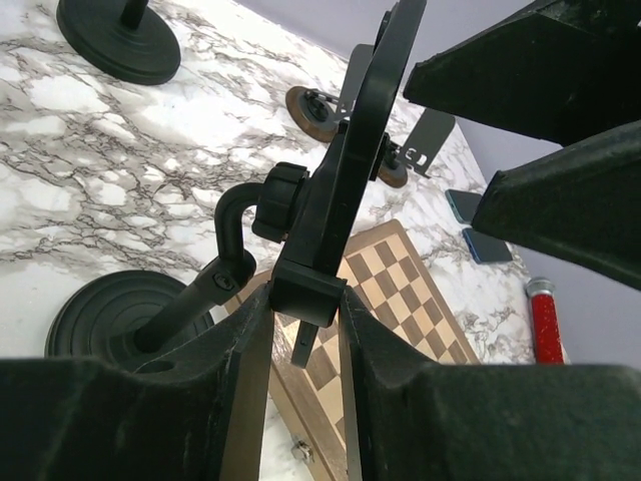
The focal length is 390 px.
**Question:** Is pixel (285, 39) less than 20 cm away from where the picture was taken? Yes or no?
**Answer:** no

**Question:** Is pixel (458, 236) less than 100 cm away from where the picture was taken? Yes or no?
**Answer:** yes

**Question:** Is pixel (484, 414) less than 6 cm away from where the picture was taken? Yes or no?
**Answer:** yes

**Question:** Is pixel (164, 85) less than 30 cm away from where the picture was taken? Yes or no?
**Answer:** no

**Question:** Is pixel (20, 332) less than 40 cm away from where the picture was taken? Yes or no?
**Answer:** yes

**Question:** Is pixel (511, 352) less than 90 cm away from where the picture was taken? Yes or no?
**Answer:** yes

